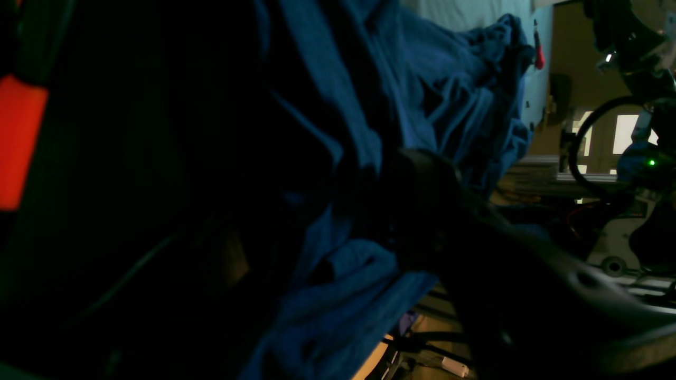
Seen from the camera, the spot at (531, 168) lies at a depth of 91.0 cm.
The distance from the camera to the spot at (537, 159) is 88.6 cm.
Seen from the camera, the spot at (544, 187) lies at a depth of 91.4 cm.
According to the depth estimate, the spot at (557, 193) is 89.8 cm from the camera.
